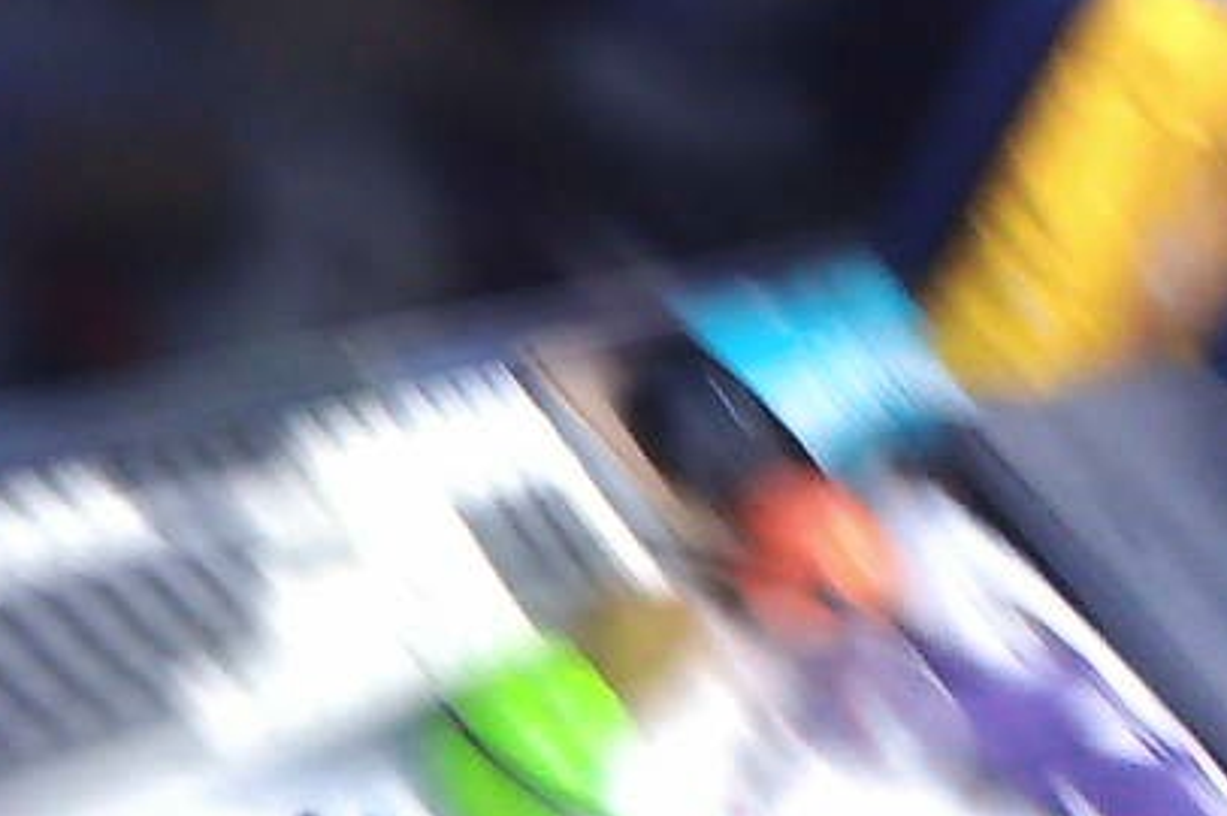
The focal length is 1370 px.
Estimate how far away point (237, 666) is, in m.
0.55
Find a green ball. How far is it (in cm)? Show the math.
Pixel: (521, 763)
Edges: (441, 806), (624, 705)
Span in pixels = √((624 − 441)² + (806 − 705)²) = 209 px
Actual span ≈ 8.1 cm
Distance = focal length × actual span ÷ span in pixels = 1370 × 8.1 ÷ 209 = 53.1 cm
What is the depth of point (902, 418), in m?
0.78
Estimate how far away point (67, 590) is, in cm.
54.4
